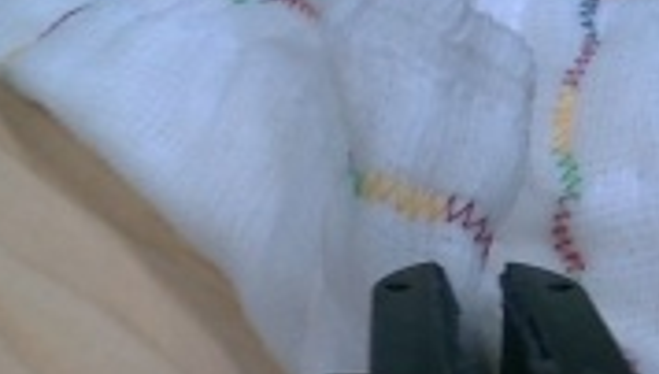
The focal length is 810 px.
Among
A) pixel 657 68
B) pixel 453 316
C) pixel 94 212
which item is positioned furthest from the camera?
pixel 94 212

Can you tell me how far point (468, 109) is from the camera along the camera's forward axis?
0.129 metres

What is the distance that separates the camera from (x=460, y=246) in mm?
119

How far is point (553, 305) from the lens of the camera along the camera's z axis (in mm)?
90

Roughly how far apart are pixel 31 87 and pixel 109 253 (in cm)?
4.1

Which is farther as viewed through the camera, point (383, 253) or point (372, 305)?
point (383, 253)

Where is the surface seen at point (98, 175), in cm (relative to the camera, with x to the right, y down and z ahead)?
(-4.9, -0.2, 17.8)

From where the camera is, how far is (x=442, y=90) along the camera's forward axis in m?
0.128

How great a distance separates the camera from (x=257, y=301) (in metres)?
0.142

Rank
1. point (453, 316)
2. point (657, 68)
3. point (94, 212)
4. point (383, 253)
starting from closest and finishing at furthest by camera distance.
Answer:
point (453, 316) < point (383, 253) < point (657, 68) < point (94, 212)

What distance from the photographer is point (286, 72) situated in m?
0.174

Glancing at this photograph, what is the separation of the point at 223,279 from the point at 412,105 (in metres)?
0.059

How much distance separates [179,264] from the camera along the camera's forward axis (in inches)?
6.52

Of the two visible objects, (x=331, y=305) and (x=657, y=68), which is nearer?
(x=331, y=305)

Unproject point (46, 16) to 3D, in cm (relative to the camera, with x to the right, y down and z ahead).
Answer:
(-6.3, -3.7, 19.2)

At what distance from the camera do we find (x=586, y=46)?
164 mm

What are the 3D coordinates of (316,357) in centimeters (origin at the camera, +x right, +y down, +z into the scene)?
(-0.2, 2.7, 12.8)

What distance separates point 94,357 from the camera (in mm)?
153

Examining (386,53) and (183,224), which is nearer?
(386,53)

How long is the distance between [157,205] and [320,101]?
0.038 metres

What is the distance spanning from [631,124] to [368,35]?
1.98 inches

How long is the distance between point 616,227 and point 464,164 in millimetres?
30

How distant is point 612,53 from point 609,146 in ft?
0.086
